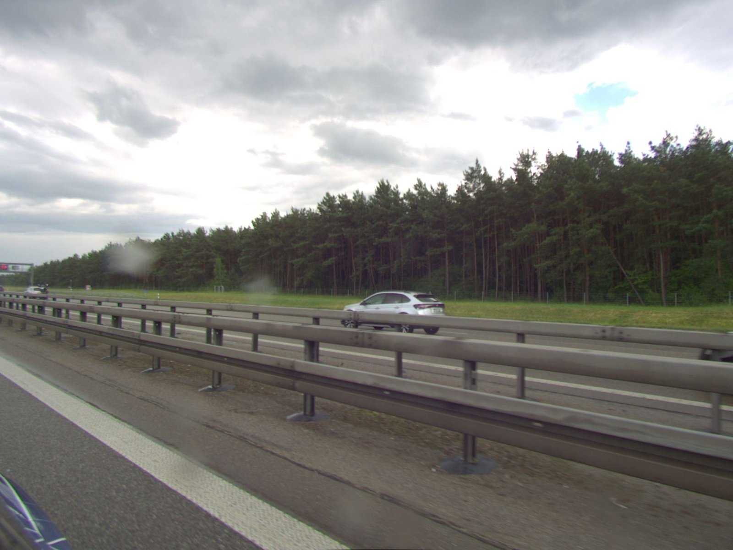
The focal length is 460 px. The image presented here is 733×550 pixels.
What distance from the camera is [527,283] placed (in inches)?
2063

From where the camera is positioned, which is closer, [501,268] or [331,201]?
[501,268]

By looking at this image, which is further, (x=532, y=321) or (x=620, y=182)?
(x=620, y=182)

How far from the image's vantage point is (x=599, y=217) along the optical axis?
41.3 m

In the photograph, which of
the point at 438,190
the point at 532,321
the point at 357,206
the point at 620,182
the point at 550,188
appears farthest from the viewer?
the point at 357,206

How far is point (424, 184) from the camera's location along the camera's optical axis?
59.6 metres

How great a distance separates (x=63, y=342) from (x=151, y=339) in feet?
6.44

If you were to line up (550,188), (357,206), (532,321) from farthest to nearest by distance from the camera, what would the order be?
1. (357,206)
2. (550,188)
3. (532,321)

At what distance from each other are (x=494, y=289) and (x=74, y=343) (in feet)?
171

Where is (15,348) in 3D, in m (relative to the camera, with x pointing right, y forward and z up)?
(-8.06, 10.80, -1.64)

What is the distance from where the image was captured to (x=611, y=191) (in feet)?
139

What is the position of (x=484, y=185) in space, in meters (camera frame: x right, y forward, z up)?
(13.43, 51.34, 9.83)

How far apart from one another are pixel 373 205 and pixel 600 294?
2917 cm

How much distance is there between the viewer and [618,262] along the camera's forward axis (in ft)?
136

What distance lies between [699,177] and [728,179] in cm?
358

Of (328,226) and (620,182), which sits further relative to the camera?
(328,226)

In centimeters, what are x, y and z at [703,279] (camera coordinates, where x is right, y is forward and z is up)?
(2921, 3859, -36)

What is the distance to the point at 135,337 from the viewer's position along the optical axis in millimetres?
13120

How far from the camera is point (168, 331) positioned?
15017mm

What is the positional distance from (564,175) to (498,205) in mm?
7203

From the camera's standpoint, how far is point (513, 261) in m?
49.6

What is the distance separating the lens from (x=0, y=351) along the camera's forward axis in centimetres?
1037

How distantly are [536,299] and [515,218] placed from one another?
9.41 metres
